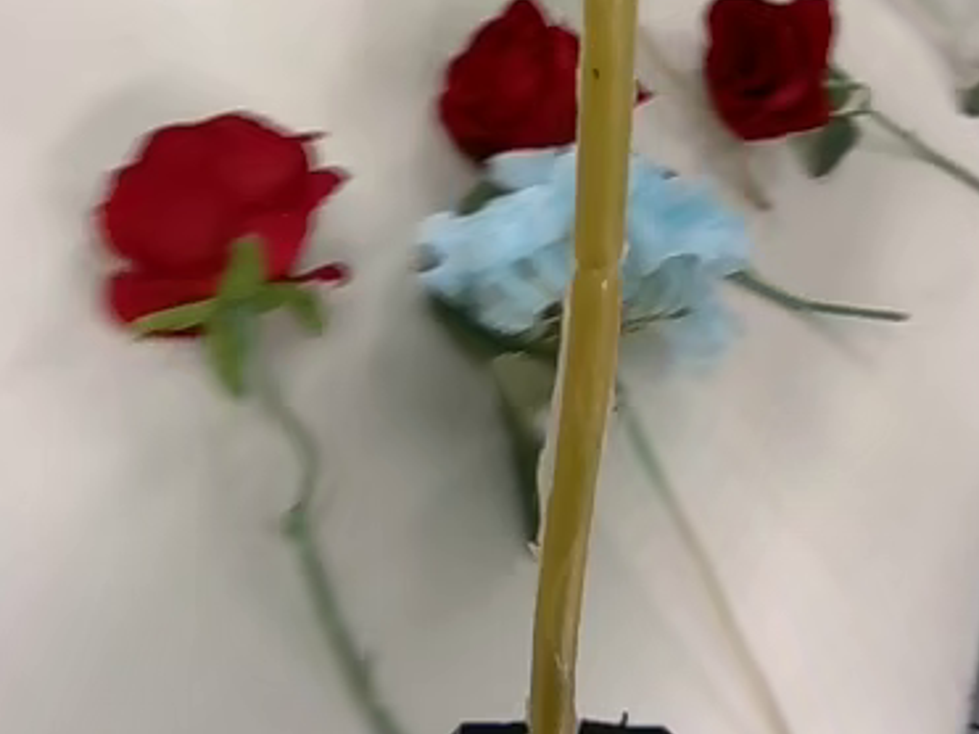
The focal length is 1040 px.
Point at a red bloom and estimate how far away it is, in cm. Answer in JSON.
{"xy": [180, 212], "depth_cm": 34.1}
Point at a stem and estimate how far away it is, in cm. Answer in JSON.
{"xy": [357, 674], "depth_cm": 37.1}
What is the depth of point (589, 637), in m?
0.432
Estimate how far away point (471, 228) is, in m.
0.410
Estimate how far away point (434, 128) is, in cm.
49.1
